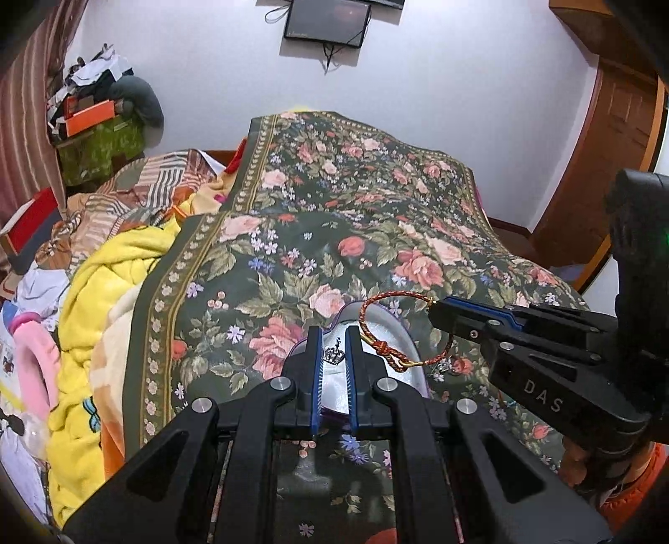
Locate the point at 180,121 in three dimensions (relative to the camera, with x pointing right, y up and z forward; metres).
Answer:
(-0.879, 0.837, 1.074)

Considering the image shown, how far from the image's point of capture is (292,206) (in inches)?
17.35

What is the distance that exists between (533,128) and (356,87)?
51.21 inches

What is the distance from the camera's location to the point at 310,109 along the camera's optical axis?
1.17 meters

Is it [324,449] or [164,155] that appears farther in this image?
[164,155]

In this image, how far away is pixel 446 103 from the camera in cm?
116.0

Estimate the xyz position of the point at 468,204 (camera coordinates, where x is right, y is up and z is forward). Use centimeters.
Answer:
(40.7, 19.9, 69.7)

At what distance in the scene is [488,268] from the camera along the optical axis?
0.939 feet

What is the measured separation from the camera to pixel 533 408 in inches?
2.45

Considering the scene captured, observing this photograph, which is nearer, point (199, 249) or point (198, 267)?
point (198, 267)

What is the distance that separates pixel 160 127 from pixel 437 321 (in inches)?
65.31

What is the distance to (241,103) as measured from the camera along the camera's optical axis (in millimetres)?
1089

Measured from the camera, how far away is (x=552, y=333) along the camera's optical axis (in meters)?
0.11

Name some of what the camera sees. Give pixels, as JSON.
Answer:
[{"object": "small silver crown charm", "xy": [333, 355]}]

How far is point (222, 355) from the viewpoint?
0.541 ft

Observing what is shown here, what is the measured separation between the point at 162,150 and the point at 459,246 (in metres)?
1.63

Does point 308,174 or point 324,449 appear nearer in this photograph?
point 324,449

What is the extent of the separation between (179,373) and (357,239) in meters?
0.21
